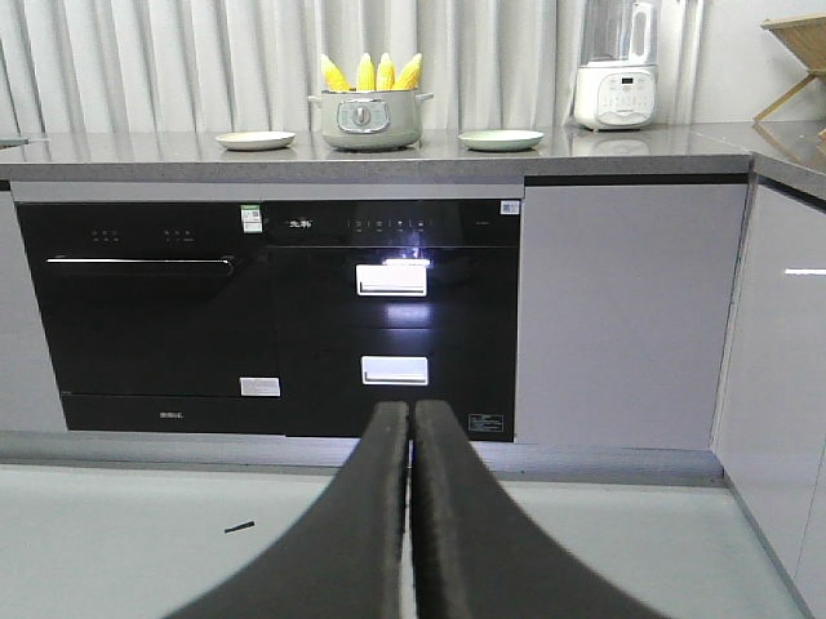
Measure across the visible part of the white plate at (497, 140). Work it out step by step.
Physical size ≈ 17.8 cm
Endpoints: (460, 140), (540, 140)
Apparent size = 540 - 460 = 80 px
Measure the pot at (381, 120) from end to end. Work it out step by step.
Physical size ≈ 22.9 cm
Endpoints: (322, 120), (420, 120)
Apparent size = 420 - 322 = 98 px
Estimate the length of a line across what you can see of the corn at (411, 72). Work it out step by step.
Physical size ≈ 8.9 cm
Endpoints: (402, 89), (421, 57)
Apparent size = √((421 - 402)² + (89 - 57)²) = 37 px
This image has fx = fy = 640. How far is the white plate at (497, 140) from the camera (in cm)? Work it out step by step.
Distance = focal length × physical size / apparent size = 640 × 17.8 / 80 = 142.4 cm
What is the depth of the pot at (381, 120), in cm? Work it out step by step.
Distance = focal length × physical size / apparent size = 640 × 22.9 / 98 = 149.6 cm
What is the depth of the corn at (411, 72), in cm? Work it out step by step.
Distance = focal length × physical size / apparent size = 640 × 8.9 / 37 = 153.9 cm
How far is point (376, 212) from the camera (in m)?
1.428
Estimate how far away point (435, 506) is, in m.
0.083
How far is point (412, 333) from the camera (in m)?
1.529
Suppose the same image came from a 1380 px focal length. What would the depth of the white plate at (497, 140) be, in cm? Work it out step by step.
Distance = focal length × physical size / apparent size = 1380 × 17.8 / 80 = 307.1 cm
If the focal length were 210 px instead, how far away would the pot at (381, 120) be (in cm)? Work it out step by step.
Distance = focal length × physical size / apparent size = 210 × 22.9 / 98 = 49.1 cm
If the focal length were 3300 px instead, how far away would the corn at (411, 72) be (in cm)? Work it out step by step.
Distance = focal length × physical size / apparent size = 3300 × 8.9 / 37 = 793.8 cm
